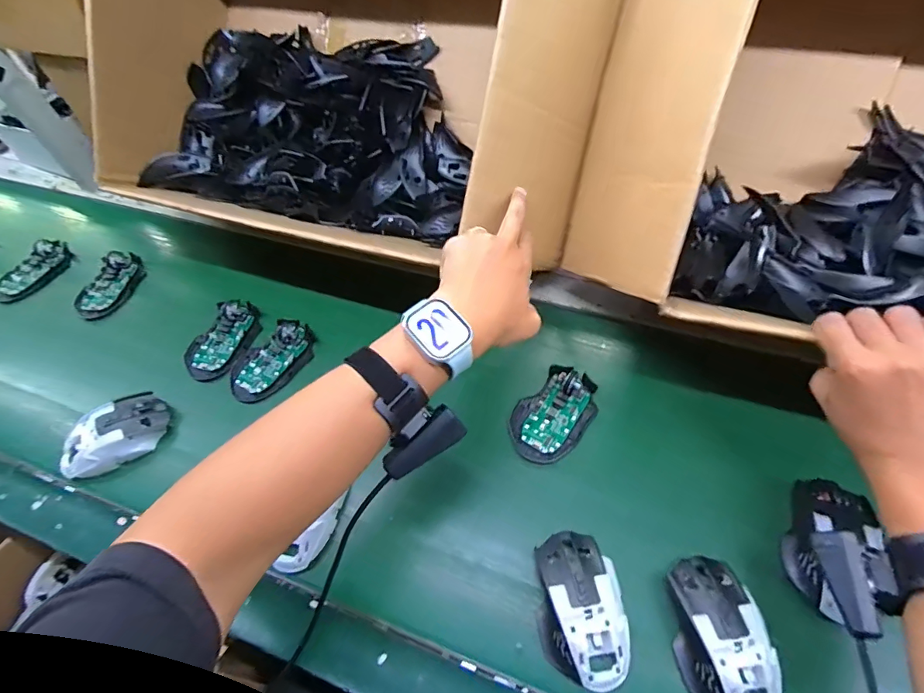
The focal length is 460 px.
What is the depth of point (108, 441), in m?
0.484
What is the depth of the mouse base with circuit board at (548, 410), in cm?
49.9
